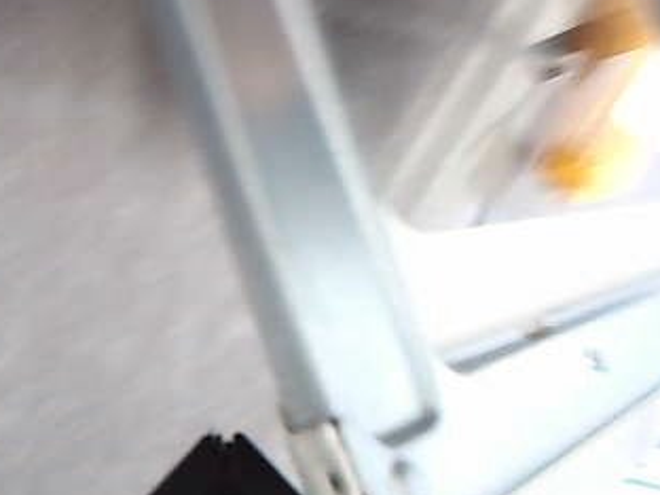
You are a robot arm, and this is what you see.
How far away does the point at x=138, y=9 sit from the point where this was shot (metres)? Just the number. 0.235
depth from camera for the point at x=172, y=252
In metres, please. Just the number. 0.265
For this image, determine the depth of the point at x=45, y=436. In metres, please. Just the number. 0.236
